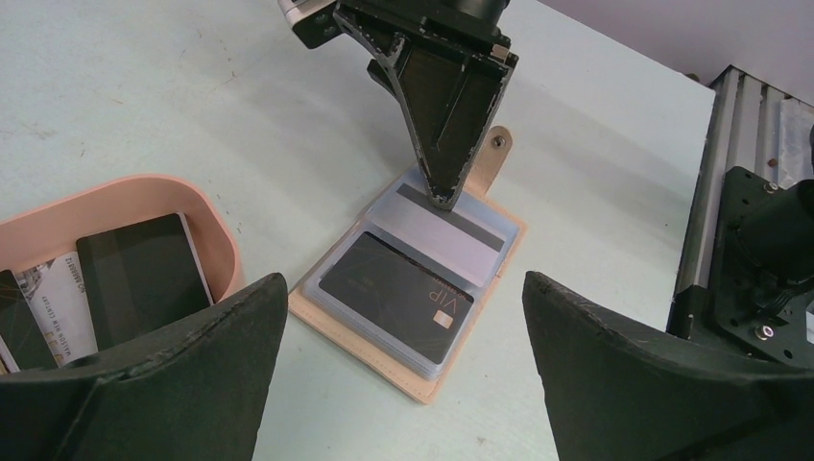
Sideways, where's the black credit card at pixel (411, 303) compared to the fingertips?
3 mm right
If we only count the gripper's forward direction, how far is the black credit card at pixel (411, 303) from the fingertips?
roughly 46 mm
